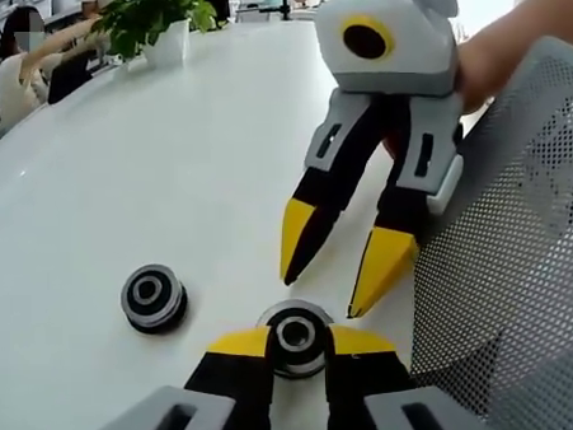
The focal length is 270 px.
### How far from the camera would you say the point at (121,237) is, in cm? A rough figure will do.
The distance between the lens and the point at (121,237) is 20 centimeters.

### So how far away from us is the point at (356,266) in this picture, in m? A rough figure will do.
Along the camera's viewing axis, the point at (356,266) is 0.17 meters out.

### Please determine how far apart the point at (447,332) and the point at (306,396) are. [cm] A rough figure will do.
Taking depth into account, the point at (447,332) and the point at (306,396) are 9 centimeters apart.

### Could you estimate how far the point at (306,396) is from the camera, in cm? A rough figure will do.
The distance from the camera to the point at (306,396) is 12 centimeters.

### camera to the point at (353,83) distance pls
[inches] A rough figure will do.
Relative to the camera, the point at (353,83) sits at a depth of 6 inches.

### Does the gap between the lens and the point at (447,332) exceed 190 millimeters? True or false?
False

